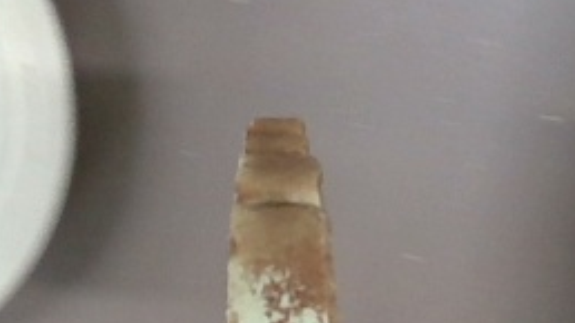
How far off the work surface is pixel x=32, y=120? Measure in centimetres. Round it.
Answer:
3 centimetres
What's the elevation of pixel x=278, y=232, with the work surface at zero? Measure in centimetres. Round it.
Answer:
30 centimetres
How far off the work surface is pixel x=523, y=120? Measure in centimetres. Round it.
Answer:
0 centimetres
